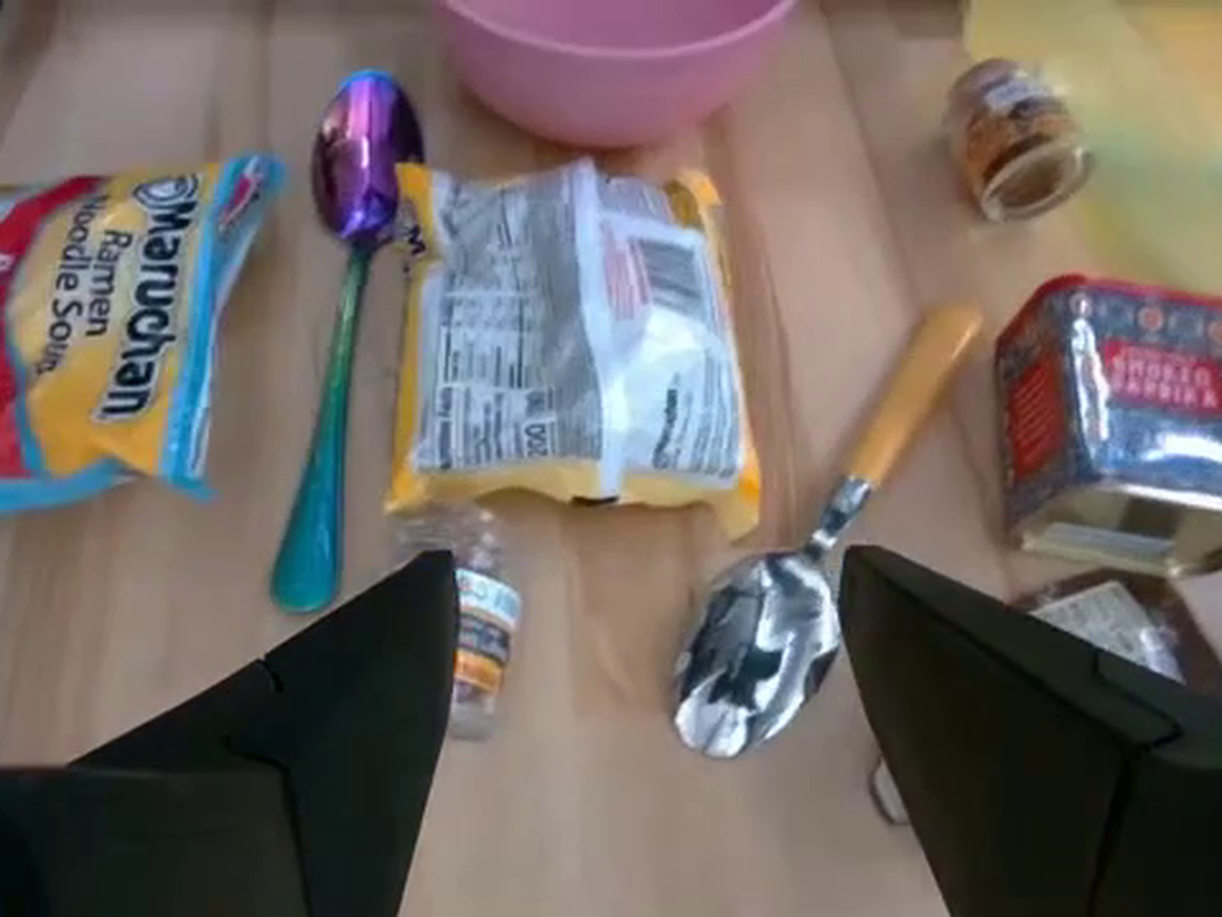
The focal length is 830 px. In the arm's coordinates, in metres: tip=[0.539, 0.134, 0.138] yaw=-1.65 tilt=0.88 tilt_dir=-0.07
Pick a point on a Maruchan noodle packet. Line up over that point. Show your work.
Maruchan noodle packet: at (11, 390)
Going straight down, the gripper lands at: (632, 765)
Error right in the picture ≈ -0.168 m
Error up in the picture ≈ 0.086 m
Picture right, in the arm's axes = (cos(yaw), sin(yaw)) = (cos(-1.65), sin(-1.65)) = (-0.079, -0.997)
Picture up, in the arm's axes = (-sin(yaw), cos(yaw)) = (0.997, -0.079)
Move = error right · picture right + error up · picture up = -0.168 · (-0.079, -0.997) + 0.086 · (0.997, -0.079) = (0.099, 0.161) m
New position = tip + move = (0.539, 0.134) + (0.099, 0.161) = (0.638, 0.295) m
Distance to move = √(0.099² + 0.161²) = 0.189 m
Lined up already (within 0.02 m)? 0.189 ≥ 0.02, so no
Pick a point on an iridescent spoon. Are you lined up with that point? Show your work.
Iridescent spoon: at (367, 141)
Going straight down, the gripper lands at: (632, 765)
Error right in the picture ≈ -0.092 m
Error up in the picture ≈ 0.207 m
Picture right, in the arm's axes = (cos(yaw), sin(yaw)) = (cos(-1.65), sin(-1.65)) = (-0.079, -0.997)
Picture up, in the arm's axes = (-sin(yaw), cos(yaw)) = (0.997, -0.079)
Move = error right · picture right + error up · picture up = -0.092 · (-0.079, -0.997) + 0.207 · (0.997, -0.079) = (0.214, 0.075) m
New position = tip + move = (0.539, 0.134) + (0.214, 0.075) = (0.753, 0.209) m
Distance to move = √(0.214² + 0.075²) = 0.227 m
Lined up (within 0.02 m)? 0.227 ≥ 0.02, so no
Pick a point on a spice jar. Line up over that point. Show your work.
Spice jar: at (1011, 126)
Going straight down, the gripper lands at: (632, 765)
Error right in the picture ≈ 0.148 m
Error up in the picture ≈ 0.223 m
Picture right, in the arm's axes = (cos(yaw), sin(yaw)) = (cos(-1.65), sin(-1.65)) = (-0.079, -0.997)
Picture up, in the arm's axes = (-sin(yaw), cos(yaw)) = (0.997, -0.079)
Move = error right · picture right + error up · picture up = 0.148 · (-0.079, -0.997) + 0.223 · (0.997, -0.079) = (0.211, -0.165) m
New position = tip + move = (0.539, 0.134) + (0.211, -0.165) = (0.750, -0.031) m
Distance to move = √(0.211² + (-0.165)²) = 0.268 m
Lined up already (within 0.02 m)? 0.268 ≥ 0.02, so no
